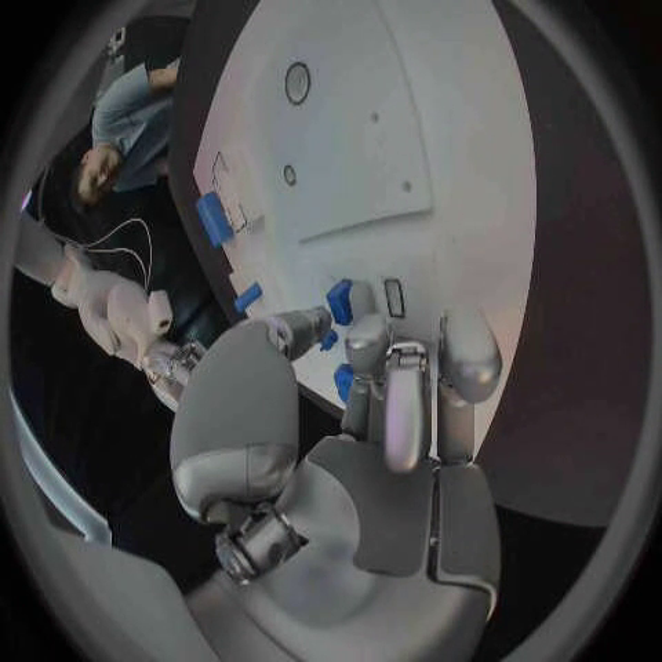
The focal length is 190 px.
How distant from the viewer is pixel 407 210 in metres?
0.081

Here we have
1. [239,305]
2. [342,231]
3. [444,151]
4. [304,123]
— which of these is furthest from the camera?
[239,305]

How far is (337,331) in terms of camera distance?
189 millimetres

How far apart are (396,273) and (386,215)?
28 millimetres

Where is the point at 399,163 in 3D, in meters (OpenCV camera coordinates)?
(0.031, -0.062, 0.071)

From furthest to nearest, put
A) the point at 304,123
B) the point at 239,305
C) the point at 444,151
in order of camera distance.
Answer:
the point at 239,305 → the point at 304,123 → the point at 444,151

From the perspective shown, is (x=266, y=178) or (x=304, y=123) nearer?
(x=304, y=123)

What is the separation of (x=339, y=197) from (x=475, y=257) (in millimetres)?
79

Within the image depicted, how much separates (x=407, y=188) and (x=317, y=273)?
3.71 inches

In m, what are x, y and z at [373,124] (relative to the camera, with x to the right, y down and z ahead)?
(0.019, -0.078, 0.067)

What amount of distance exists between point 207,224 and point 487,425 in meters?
0.352

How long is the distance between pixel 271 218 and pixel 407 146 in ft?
0.438

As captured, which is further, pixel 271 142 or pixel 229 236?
pixel 229 236

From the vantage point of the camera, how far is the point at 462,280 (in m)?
0.086

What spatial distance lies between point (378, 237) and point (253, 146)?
122mm

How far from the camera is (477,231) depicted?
0.226ft

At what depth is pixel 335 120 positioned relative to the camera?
2.96 inches

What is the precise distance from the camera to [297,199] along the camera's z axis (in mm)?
121

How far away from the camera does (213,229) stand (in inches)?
8.00

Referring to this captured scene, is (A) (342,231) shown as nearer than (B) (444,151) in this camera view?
No

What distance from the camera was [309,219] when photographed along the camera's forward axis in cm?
12.5

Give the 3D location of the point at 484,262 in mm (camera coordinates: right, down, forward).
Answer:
(75, -27, 74)

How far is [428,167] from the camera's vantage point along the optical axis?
0.069 metres
